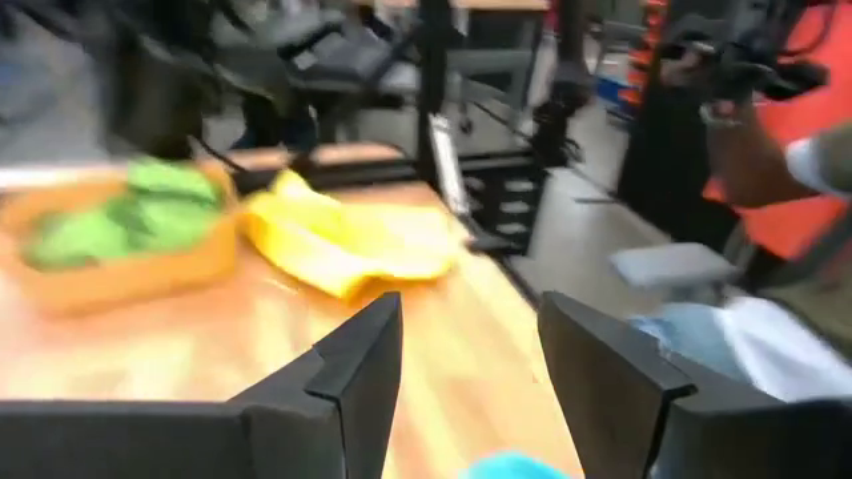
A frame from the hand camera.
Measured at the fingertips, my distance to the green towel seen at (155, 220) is 41.2 centimeters.
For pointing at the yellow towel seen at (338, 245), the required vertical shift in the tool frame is down.
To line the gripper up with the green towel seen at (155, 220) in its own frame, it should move 27.6 centimeters to the left and 6.4 centimeters down.
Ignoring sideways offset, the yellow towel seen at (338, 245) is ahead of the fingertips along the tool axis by 35.8 centimeters.
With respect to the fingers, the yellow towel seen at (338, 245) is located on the left.
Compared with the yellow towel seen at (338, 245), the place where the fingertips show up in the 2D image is lower.
